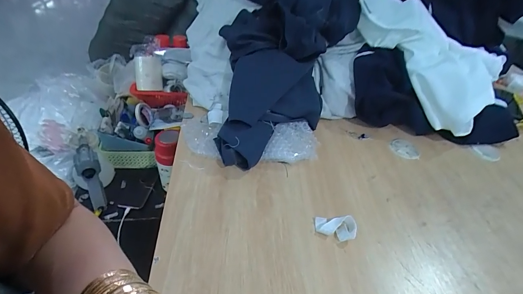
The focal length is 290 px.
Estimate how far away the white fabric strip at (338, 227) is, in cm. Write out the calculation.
Endpoints: (315, 229), (356, 227)
Real size ~ 6.6 cm
Size in pixels = sqrt((356 - 315)**2 + (229 - 227)**2) = 41 px
Distance from the camera = focal length * real size / size in pixels = 290 * 6.6 / 41 = 46.7 cm
